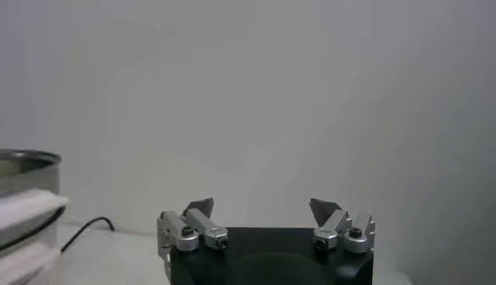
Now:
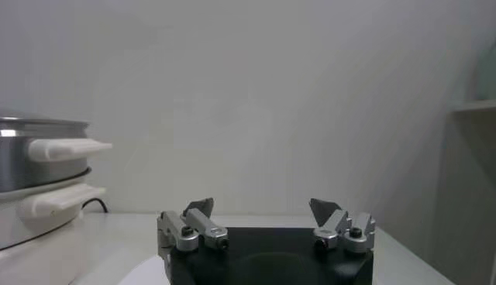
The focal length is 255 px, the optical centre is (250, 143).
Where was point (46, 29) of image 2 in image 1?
[56, 38]
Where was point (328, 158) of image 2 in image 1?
[360, 194]
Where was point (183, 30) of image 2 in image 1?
[191, 36]
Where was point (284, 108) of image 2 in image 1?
[308, 130]
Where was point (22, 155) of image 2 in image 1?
out of view
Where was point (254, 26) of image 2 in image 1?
[274, 29]
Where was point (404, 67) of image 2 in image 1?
[482, 80]
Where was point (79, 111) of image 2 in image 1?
[87, 124]
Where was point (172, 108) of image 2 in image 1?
[178, 126]
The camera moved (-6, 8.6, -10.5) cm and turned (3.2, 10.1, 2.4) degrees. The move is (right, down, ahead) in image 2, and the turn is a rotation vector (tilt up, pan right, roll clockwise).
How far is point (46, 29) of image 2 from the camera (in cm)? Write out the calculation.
Match in image 1: (56, 38)
Lens distortion: small
With the camera's turn undone = (56, 38) rotated by (-3.2, -10.1, -2.4) degrees = (-26, 48)
Disparity in x = -26 - 46 = -72 px
Pixels from centre = -26 - 250 = -276 px
Depth = (focal length * move right - pixels from centre * move ahead) / disparity = (255 * (-6) - (-276) * (-10.5)) / (-72) = (-1530 - 2898) / (-72) = -4428 / (-72) = 61.5 cm
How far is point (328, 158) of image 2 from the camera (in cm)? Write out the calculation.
Match in image 1: (360, 194)
Lens distortion: small
With the camera's turn undone = (360, 194) rotated by (-3.2, -10.1, -2.4) degrees = (313, 202)
Disparity in y = 202 - 158 = 44 px
Pixels from centre = 202 - 143 = 59 px
Depth = (focal length * move down - pixels from centre * move ahead) / disparity = (255 * 8.6 - 59 * (-10.5)) / 44 = (2193 - (-619.5)) / 44 = 2812.5 / 44 = 63.9 cm
